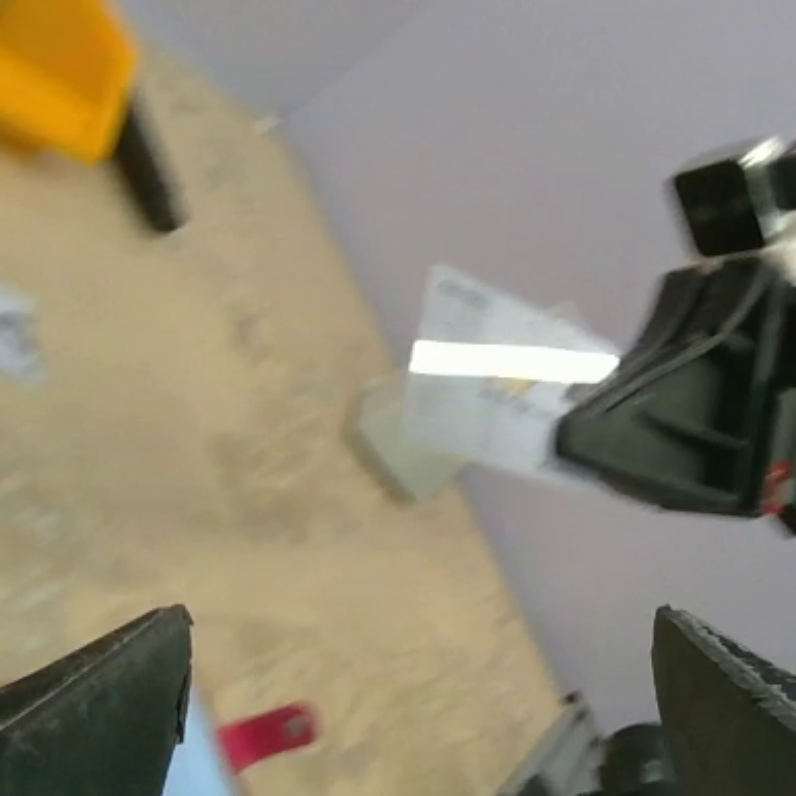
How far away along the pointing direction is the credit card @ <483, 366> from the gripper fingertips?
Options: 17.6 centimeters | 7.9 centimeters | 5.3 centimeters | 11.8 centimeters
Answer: 11.8 centimeters
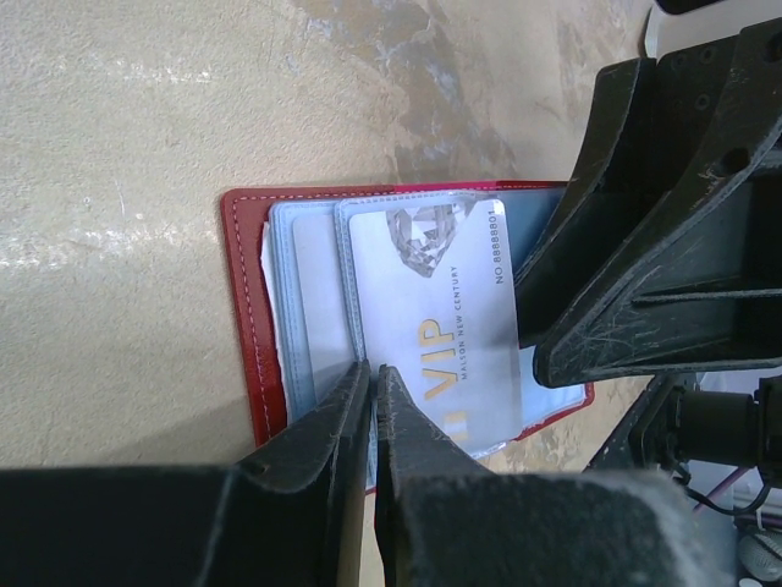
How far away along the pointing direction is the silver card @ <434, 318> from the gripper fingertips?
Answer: 1.7 centimeters
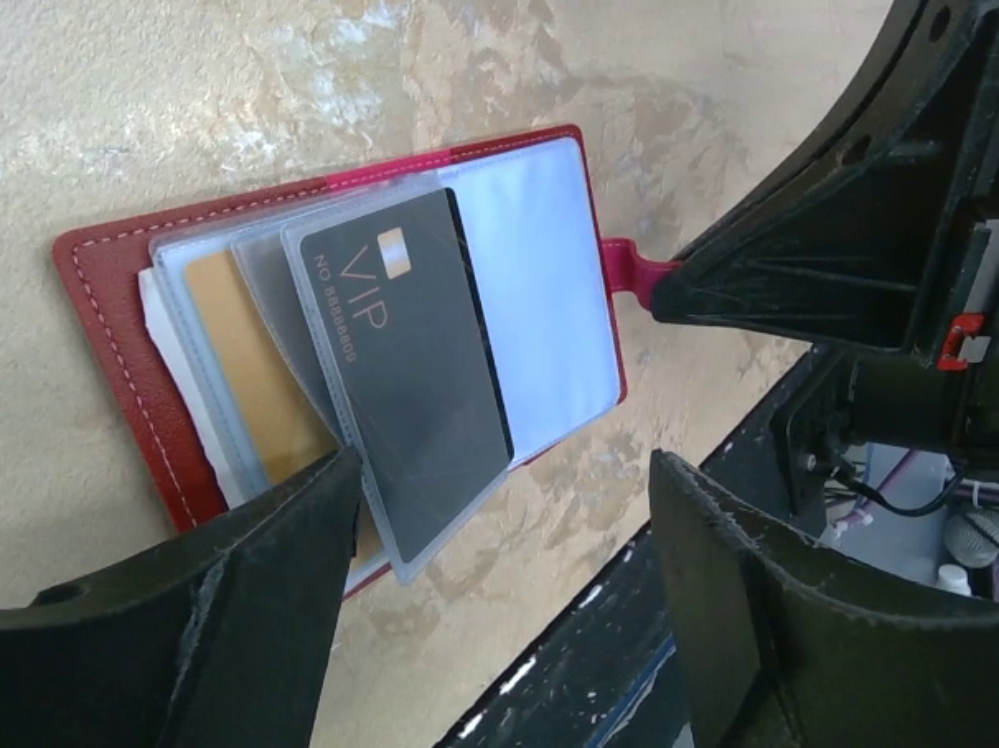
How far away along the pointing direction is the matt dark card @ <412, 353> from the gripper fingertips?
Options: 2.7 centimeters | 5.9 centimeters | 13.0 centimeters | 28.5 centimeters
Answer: 2.7 centimeters
